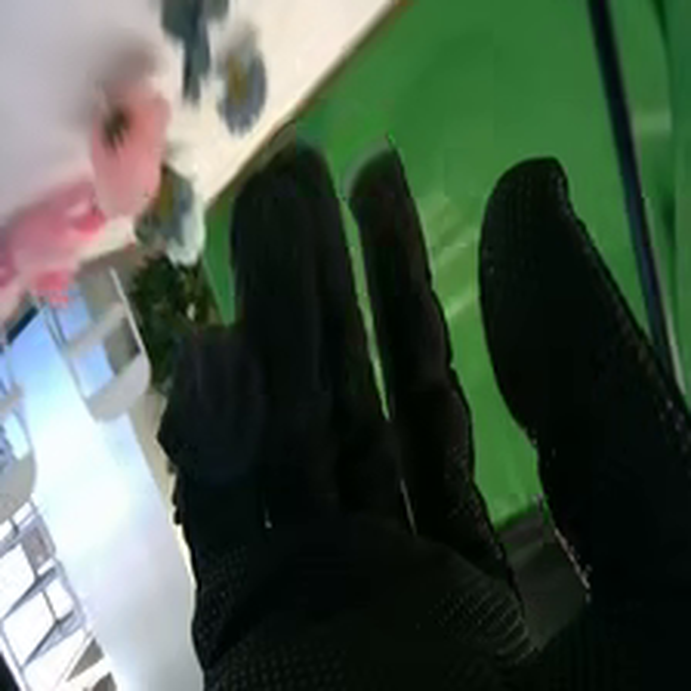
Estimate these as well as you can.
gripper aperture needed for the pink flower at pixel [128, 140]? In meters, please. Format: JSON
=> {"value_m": 0.035}
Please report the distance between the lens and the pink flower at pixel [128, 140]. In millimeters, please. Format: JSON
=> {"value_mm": 175}
